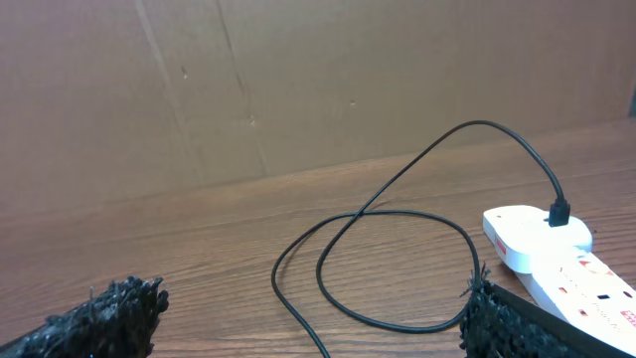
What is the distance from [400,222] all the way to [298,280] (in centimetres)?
15.7

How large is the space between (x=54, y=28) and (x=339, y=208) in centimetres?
60.5

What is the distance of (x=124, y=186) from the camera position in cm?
70.5

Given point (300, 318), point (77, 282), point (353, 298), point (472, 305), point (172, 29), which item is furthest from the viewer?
point (172, 29)

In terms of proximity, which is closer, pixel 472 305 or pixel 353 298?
pixel 472 305

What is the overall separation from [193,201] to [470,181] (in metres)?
0.497

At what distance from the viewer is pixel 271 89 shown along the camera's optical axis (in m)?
0.594

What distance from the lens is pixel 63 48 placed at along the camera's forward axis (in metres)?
0.591

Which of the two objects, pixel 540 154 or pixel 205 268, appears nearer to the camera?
pixel 205 268

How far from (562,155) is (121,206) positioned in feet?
2.698

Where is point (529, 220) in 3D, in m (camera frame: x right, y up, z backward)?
(0.199, -0.040, -0.297)

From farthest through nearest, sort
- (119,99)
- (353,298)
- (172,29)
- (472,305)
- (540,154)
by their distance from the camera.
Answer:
(119,99), (172,29), (540,154), (353,298), (472,305)

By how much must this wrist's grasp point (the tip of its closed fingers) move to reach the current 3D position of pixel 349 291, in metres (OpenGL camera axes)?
(0.036, -0.086, -0.245)

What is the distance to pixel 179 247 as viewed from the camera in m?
0.491

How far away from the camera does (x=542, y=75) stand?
1.794 ft

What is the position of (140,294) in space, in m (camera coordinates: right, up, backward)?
(-0.047, -0.031, -0.086)

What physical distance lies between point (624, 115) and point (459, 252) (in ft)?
1.561

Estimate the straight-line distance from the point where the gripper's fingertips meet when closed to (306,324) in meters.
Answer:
0.216

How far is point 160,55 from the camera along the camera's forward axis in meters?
0.584

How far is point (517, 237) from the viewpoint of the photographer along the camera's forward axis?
286 millimetres

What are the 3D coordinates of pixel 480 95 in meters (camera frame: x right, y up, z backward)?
(0.293, 0.145, -0.569)

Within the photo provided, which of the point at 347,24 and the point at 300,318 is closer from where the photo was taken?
the point at 300,318

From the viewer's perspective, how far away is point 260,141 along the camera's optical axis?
0.637 meters

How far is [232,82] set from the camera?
595 millimetres

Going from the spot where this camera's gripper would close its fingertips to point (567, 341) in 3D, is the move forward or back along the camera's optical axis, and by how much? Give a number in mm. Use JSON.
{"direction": "back", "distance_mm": 34}

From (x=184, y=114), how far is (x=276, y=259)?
1.220 feet

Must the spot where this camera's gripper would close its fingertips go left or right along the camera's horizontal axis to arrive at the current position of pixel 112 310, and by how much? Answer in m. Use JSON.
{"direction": "left", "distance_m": 0.046}
